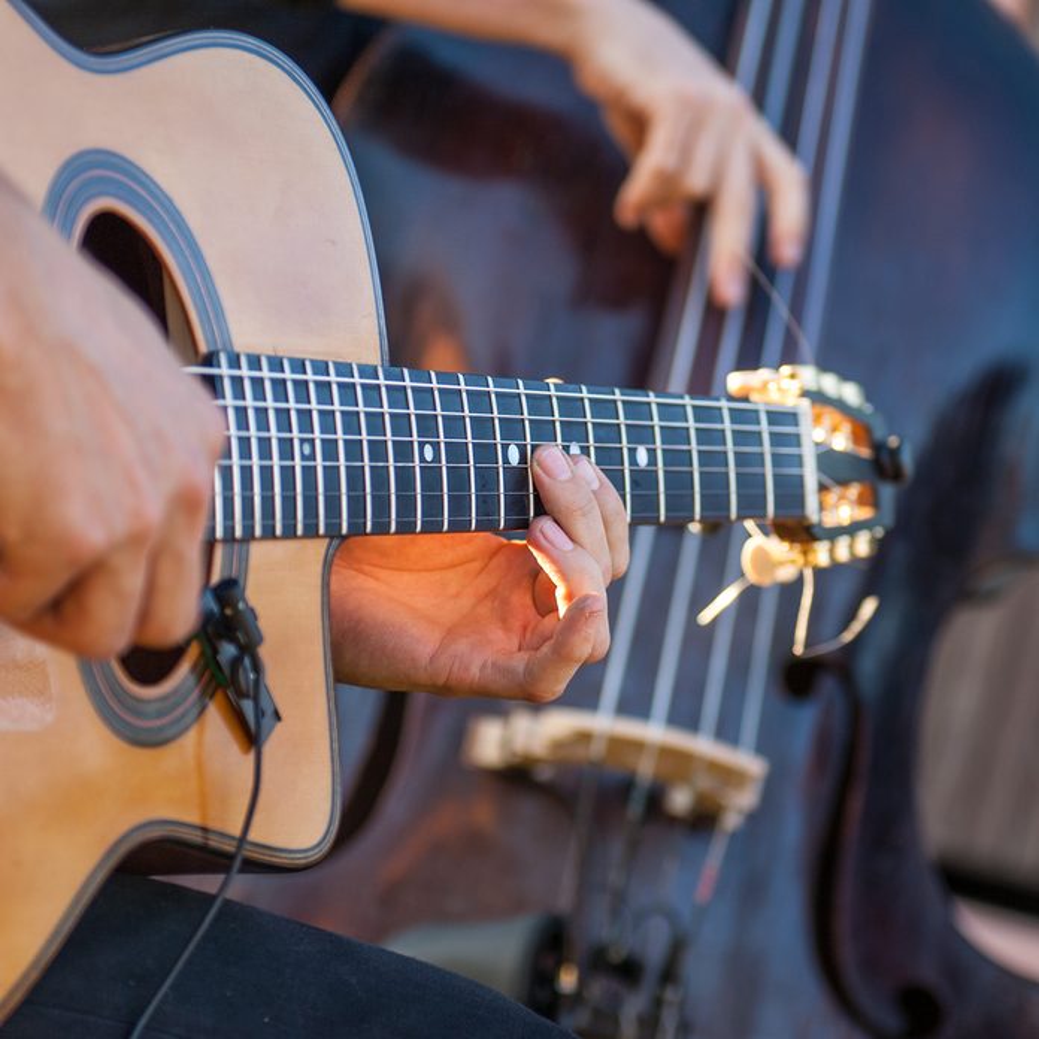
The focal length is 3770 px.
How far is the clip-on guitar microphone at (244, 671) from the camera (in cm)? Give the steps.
Edge pixels: (209, 586), (266, 741)
True size across the line of sight ≈ 5.2 cm
Size in pixels = √((266 − 209)² + (741 − 586)²) = 165 px
Depth = focal length × true size ÷ size in pixels = 3770 × 5.2 ÷ 165 = 118.8 cm
